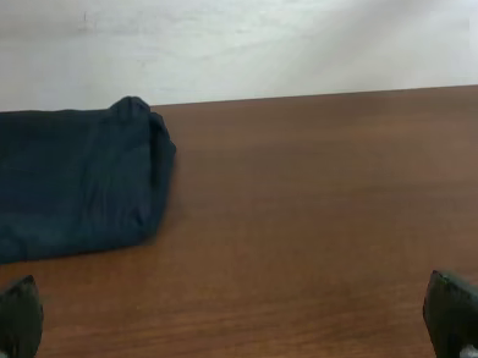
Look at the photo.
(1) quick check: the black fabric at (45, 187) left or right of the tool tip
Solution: Left
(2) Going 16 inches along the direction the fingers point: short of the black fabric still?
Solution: No
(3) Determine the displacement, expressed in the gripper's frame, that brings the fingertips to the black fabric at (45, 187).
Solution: Left 7.0 inches / down 4.7 inches / forward 9.7 inches
